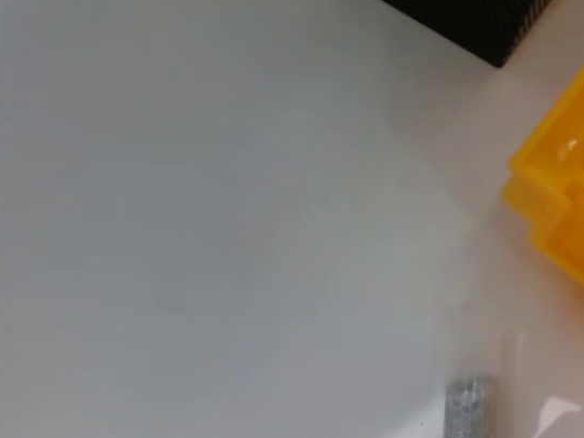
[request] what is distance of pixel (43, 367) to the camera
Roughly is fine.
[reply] 0.21 m
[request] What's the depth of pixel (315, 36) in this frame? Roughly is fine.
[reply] 0.24 m
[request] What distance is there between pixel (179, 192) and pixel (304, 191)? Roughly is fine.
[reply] 0.04 m
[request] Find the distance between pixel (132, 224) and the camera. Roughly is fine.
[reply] 0.22 m
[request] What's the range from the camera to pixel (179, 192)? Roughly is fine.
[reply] 0.22 m
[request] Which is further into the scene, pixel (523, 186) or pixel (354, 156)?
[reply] Pixel (354, 156)
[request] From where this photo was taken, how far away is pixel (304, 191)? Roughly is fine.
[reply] 0.22 m
